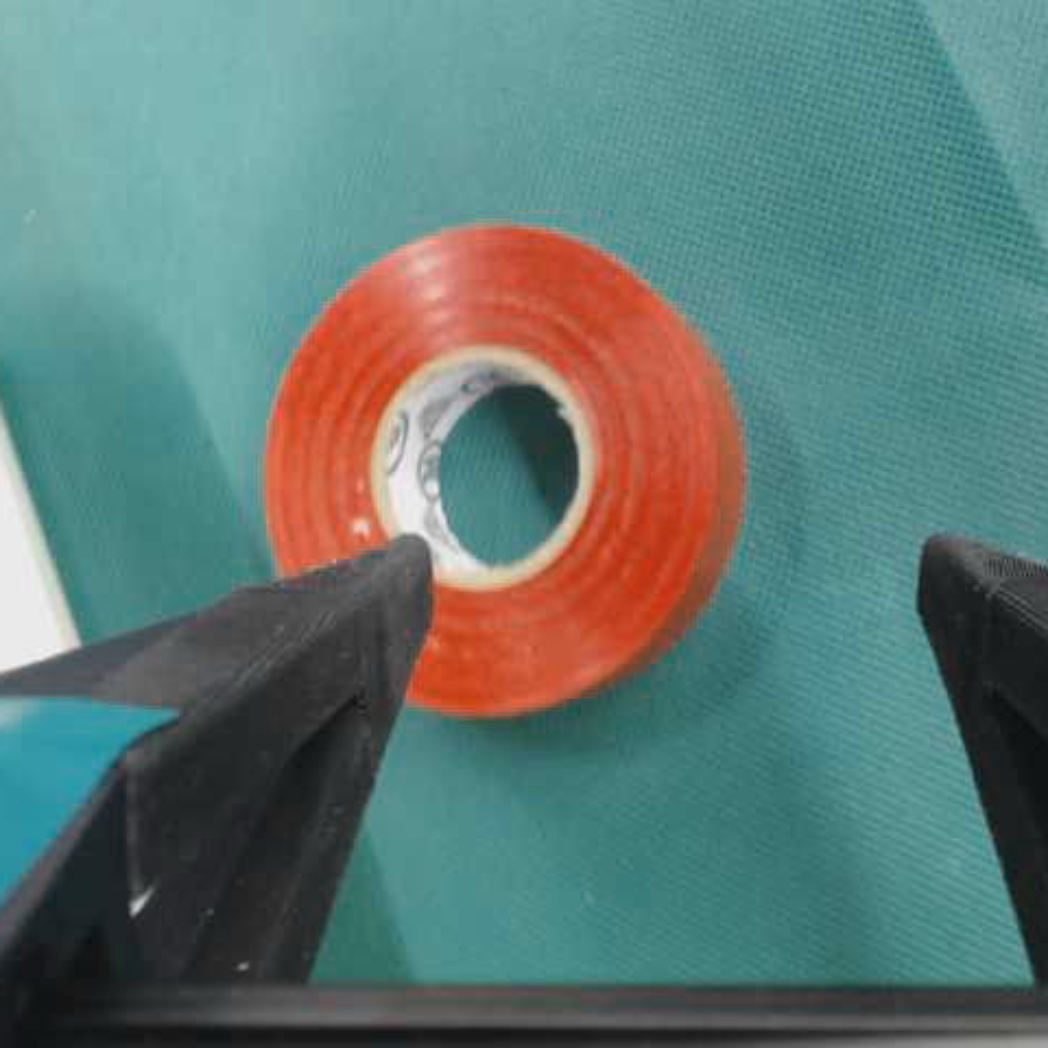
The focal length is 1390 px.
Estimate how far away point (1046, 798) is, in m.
0.134
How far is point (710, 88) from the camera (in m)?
0.219
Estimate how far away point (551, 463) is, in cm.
22.0
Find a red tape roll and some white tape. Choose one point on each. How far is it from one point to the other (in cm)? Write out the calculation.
Red tape roll: at (472, 311), depth ≈ 20.5 cm
White tape: at (12, 621), depth ≈ 20.1 cm
Offset in the image plane ≈ 8.1 cm
Depth offset = 20.5 - 20.1 = 0.4 cm
Straight-line distance = √(offset in the image plane² + depth offset²) = √(8.1² + 0.4²) = 8.1 cm
